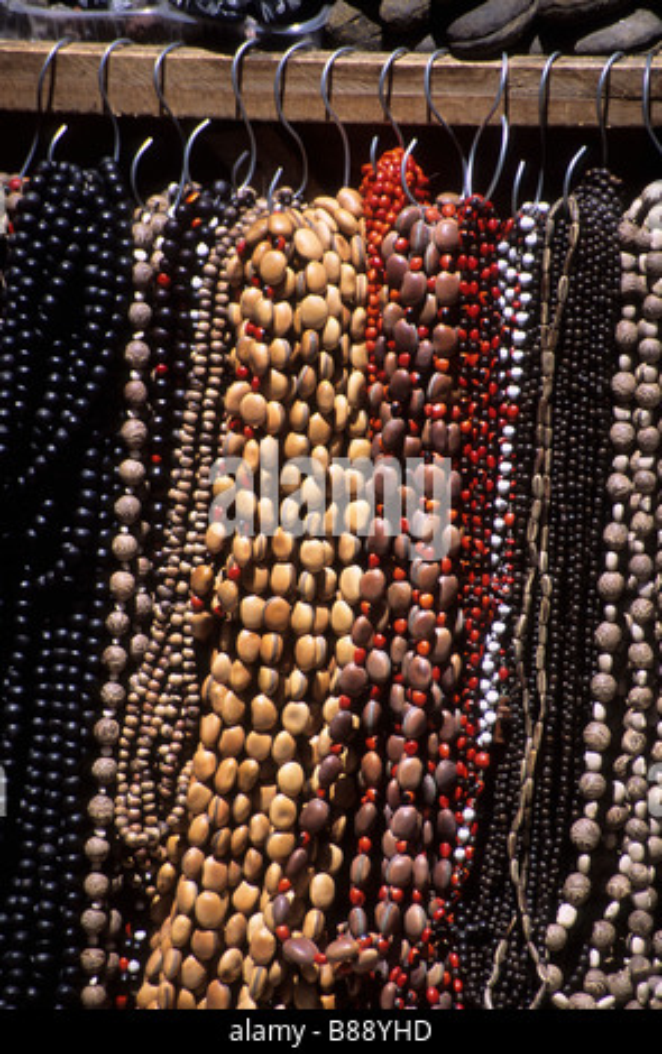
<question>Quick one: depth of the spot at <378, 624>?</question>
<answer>around 865 millimetres</answer>
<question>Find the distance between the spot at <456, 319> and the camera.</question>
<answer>around 867 millimetres</answer>
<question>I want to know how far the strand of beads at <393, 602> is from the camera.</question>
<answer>around 859 millimetres</answer>
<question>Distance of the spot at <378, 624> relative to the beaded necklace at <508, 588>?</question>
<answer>around 71 millimetres</answer>
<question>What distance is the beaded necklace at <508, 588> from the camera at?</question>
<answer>around 874 millimetres</answer>
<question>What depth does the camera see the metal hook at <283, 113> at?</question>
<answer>around 901 millimetres</answer>
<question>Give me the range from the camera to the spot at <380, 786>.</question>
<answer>around 886 millimetres</answer>
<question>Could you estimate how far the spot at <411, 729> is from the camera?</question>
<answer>around 853 millimetres</answer>
